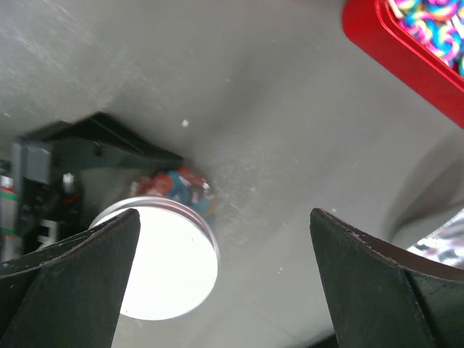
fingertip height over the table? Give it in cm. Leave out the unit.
11.8
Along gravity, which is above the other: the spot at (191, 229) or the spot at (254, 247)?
spot at (191, 229)
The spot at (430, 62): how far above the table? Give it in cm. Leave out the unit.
5.4
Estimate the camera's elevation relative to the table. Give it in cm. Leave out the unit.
25.3
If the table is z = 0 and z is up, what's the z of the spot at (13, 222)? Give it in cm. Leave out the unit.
10.4
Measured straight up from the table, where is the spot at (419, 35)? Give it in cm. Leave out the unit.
2.1
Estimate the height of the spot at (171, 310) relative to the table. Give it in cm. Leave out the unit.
10.1
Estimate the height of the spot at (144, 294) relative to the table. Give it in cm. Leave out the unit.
10.1
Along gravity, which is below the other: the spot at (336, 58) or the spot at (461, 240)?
spot at (336, 58)
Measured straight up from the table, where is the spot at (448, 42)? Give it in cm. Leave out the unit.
2.0
